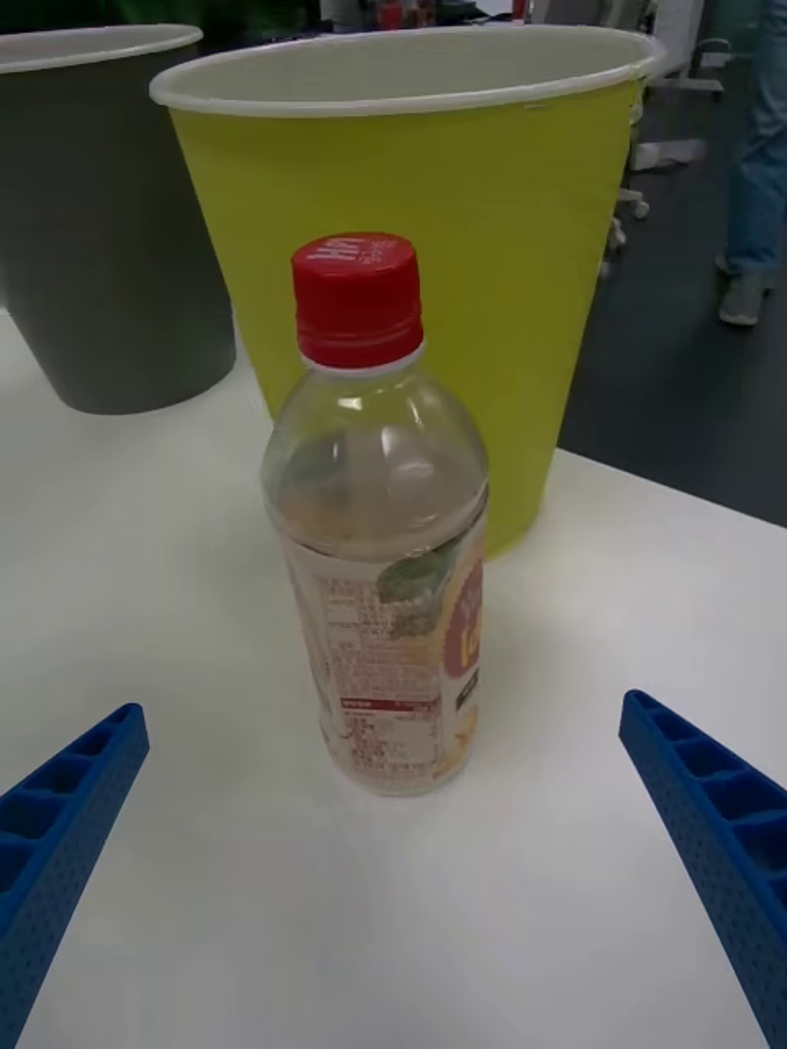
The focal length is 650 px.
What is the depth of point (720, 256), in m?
2.312
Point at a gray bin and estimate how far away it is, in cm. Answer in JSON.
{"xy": [99, 248], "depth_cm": 41.5}
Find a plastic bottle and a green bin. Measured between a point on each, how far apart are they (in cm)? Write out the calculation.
Plastic bottle: at (382, 541), depth ≈ 17.0 cm
Green bin: at (412, 199), depth ≈ 21.5 cm
Gap across the image ≈ 11.4 cm
Depth gap = 21.5 - 17.0 = 4.5 cm
Total distance = √(gap across the image² + depth gap²) = √(11.4² + 4.5²) = 12.3 cm
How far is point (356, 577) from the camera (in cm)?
17.9
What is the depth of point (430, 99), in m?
0.190
